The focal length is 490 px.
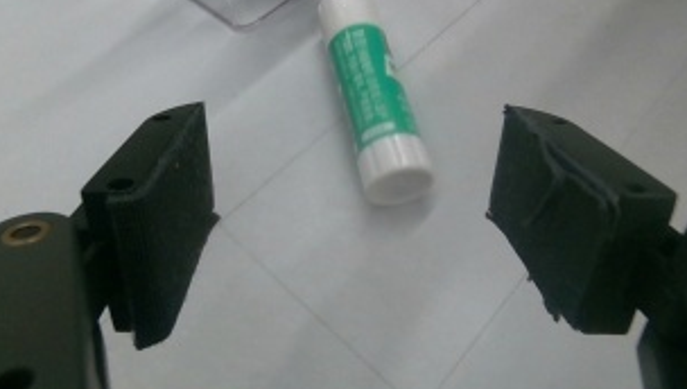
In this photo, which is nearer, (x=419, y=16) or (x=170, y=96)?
(x=170, y=96)

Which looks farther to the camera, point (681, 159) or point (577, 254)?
point (681, 159)

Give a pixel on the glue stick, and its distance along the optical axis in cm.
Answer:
(374, 98), 17.8 cm

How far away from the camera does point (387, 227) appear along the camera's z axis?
0.179 m

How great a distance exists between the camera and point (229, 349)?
156mm

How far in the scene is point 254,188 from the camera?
0.613ft

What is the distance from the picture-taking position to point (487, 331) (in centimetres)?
16.0

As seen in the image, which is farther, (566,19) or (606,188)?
(566,19)

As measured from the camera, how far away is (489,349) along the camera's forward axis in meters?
0.157

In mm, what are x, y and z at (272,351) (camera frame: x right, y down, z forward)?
(-23, 50, 156)

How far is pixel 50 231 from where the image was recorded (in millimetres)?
70

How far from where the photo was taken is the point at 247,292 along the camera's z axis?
0.545 feet

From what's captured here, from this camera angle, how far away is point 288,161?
19.3 cm

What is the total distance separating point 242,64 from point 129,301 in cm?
16.2

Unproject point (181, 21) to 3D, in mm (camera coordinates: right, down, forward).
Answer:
(-79, -85, 235)

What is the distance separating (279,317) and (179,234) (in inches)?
3.29

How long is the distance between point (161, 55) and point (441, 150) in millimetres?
135

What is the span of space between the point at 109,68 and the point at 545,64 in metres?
0.197
